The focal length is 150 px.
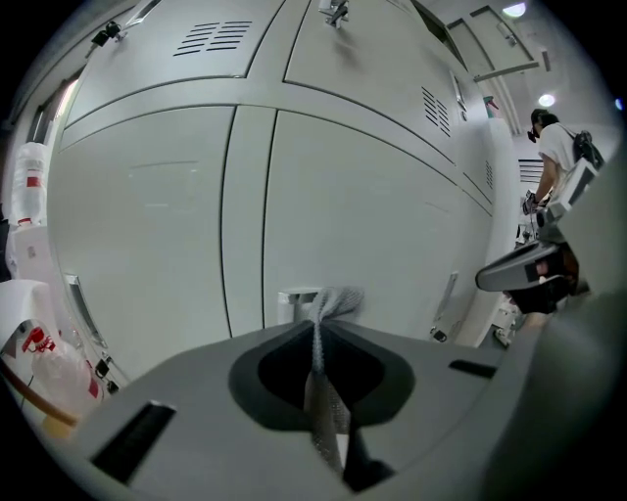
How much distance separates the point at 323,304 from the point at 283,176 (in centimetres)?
10.6

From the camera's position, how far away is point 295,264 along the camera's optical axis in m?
0.12

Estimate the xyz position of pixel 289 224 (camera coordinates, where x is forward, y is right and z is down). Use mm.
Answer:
(107, -19, -19)

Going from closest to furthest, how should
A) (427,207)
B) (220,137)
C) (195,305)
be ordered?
(220,137) < (195,305) < (427,207)

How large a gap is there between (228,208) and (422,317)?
30.6cm

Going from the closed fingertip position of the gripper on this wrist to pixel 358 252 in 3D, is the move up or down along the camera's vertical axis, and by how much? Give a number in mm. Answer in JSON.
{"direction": "up", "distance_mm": 51}

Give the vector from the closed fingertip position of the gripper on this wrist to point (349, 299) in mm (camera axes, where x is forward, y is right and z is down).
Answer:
(21, 24, -7)

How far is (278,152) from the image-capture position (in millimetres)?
92

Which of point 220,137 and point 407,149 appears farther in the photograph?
point 407,149

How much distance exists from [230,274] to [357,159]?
137 mm

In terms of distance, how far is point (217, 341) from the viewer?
0.11 metres

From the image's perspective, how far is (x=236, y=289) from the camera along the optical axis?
106 mm

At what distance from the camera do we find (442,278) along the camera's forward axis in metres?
0.20

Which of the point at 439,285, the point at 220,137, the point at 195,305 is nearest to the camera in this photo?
the point at 220,137

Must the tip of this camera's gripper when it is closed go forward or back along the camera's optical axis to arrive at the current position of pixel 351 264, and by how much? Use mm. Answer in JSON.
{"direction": "forward", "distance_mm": 22}

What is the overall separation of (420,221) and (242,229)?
0.18m

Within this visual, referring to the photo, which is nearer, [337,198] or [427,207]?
[337,198]

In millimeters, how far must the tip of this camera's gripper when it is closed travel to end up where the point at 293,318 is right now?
33

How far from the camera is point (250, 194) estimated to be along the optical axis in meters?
0.09

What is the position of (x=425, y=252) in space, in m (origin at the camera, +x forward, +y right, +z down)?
(0.166, 0.143, 0.003)

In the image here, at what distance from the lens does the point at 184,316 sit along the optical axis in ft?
0.32

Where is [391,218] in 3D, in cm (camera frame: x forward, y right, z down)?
(13.5, 7.5, -3.2)

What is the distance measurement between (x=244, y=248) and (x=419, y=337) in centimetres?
33.0

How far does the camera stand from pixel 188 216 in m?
0.08

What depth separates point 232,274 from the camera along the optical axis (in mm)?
103

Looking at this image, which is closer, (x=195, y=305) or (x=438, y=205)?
(x=195, y=305)

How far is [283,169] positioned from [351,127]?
0.07 m
